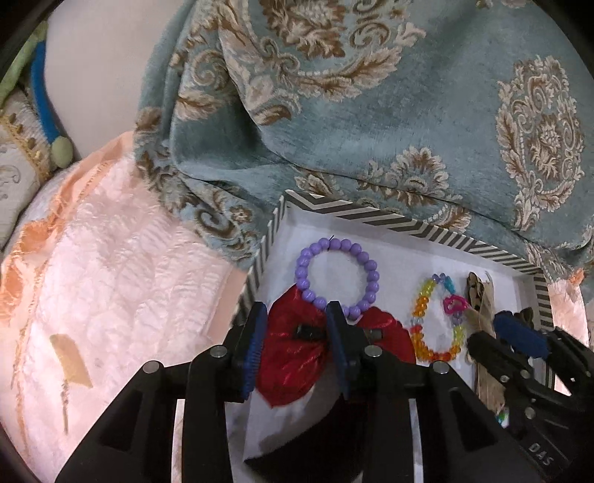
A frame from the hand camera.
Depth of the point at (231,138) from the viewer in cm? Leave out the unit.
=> 19.2
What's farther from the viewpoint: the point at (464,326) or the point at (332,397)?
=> point at (464,326)
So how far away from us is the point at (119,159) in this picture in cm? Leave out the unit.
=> 21.6
